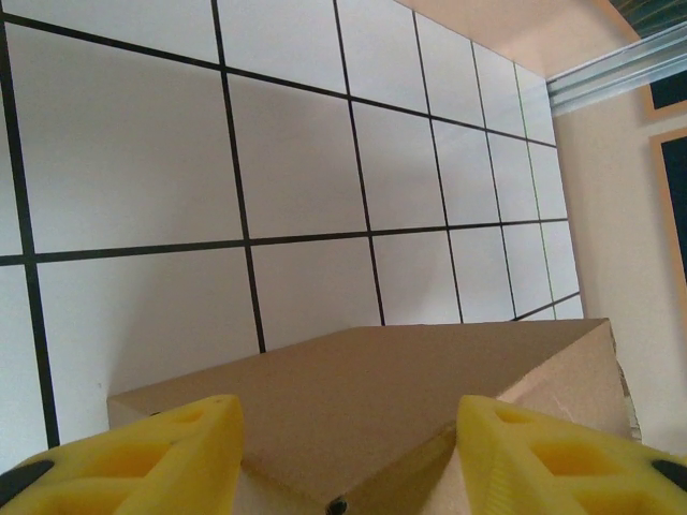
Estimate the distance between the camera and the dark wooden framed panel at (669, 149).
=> 523 millimeters
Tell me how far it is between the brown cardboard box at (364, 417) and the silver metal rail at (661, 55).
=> 616 millimeters
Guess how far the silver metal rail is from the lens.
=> 502 millimeters
